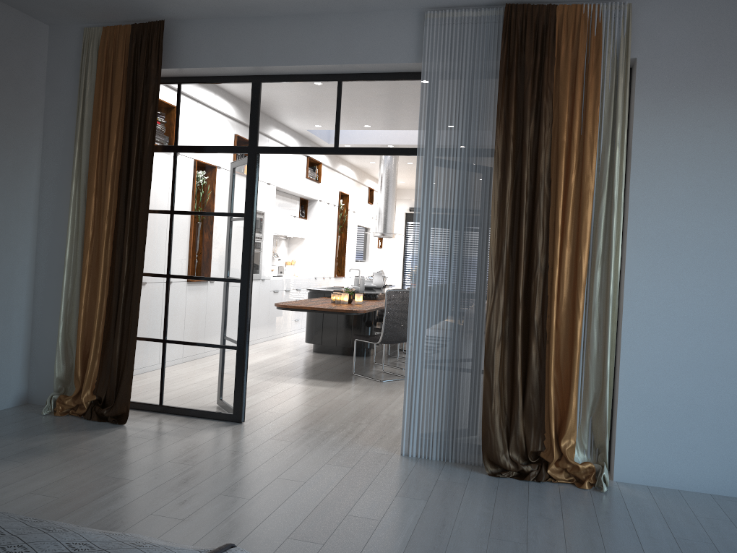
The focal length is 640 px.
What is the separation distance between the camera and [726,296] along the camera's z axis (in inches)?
155

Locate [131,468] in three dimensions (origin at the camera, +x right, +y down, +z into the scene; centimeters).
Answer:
(-140, 114, 383)

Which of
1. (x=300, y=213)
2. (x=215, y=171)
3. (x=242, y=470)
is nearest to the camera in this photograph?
(x=242, y=470)

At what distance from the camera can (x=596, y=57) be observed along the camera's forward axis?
4.06 metres

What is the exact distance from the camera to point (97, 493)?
342 centimetres

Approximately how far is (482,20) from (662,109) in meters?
1.30

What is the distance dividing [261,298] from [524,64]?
6280mm

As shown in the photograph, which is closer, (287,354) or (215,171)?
(215,171)

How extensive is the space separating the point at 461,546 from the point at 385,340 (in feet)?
13.6

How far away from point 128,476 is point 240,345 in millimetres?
1467

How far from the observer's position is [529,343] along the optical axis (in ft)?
13.5

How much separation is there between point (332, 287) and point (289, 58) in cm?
544

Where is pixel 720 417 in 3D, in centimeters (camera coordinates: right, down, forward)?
(216, 86, 395)

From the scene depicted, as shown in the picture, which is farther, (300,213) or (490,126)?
(300,213)

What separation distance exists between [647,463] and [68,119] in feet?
16.2

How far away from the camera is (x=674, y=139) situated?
13.1 feet

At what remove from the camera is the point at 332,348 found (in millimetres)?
8907

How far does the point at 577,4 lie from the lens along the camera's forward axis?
409 centimetres

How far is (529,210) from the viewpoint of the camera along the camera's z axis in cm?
416

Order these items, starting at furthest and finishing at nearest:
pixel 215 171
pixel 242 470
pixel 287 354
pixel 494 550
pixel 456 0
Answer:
pixel 287 354 > pixel 215 171 > pixel 456 0 > pixel 242 470 > pixel 494 550

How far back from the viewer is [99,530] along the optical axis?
78.1 inches

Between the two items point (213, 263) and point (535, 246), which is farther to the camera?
point (213, 263)

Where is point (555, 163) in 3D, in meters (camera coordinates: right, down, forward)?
(1.21, -0.73, 4.12)
